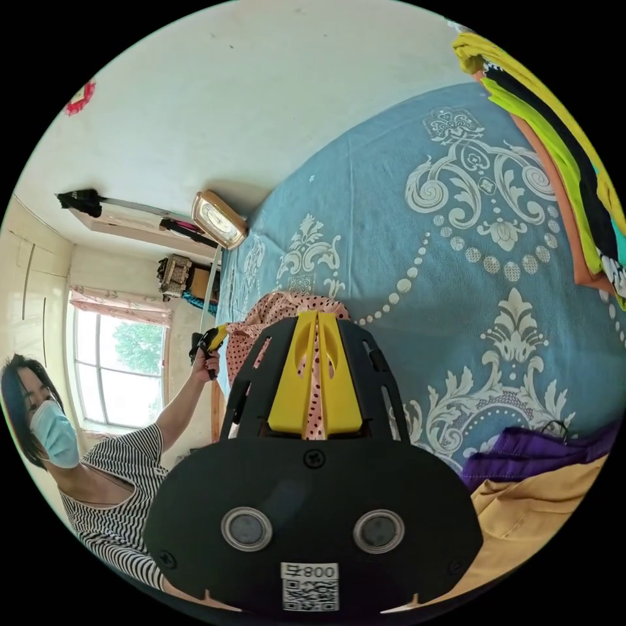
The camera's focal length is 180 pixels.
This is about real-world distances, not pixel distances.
- distance between the point at (362, 193) and the point at (233, 199): 97.7 centimetres
- depth reading for the point at (399, 313): 26.8 centimetres
- how much farther the point at (169, 279) is than the point at (305, 181): 167.8 centimetres
